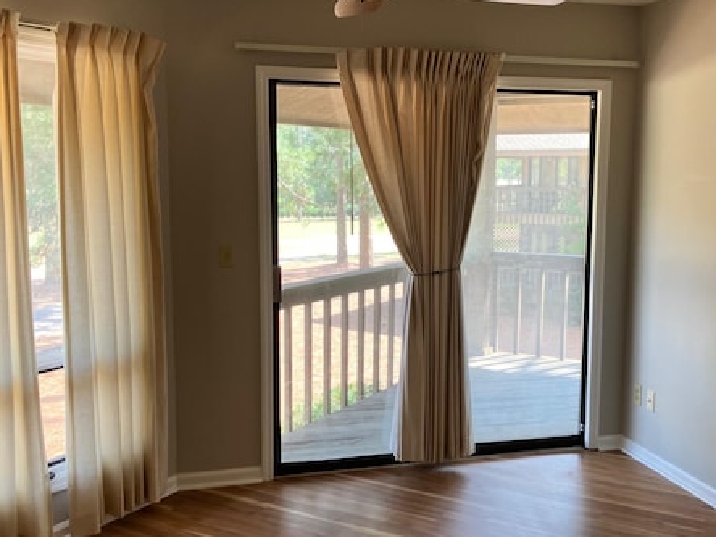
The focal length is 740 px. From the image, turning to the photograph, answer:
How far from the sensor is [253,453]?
3.66m

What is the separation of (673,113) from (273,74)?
1933 mm

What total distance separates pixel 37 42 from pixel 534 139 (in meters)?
2.33

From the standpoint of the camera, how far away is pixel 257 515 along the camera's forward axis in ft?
10.8

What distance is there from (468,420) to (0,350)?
2.16 meters

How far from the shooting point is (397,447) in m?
3.71

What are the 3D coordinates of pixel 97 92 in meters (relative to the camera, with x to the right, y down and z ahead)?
(-1.01, -0.69, 2.97)

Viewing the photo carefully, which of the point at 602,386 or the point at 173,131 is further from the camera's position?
the point at 602,386

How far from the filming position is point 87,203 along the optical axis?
9.84 feet

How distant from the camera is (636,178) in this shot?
3838mm

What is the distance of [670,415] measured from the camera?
363 centimetres

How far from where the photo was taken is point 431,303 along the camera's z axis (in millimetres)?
3638

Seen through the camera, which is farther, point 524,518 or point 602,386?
point 602,386

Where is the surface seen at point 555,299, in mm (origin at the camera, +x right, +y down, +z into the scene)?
(1074, 167, 3967)

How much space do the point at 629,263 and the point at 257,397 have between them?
2.08 m

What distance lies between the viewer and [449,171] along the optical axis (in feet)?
11.7

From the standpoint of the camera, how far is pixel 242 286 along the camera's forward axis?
140 inches

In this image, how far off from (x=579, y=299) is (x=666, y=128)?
994 millimetres

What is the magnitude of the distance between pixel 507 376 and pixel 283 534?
153 centimetres

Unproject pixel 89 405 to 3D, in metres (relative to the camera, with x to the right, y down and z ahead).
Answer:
(-1.08, 0.55, 3.05)
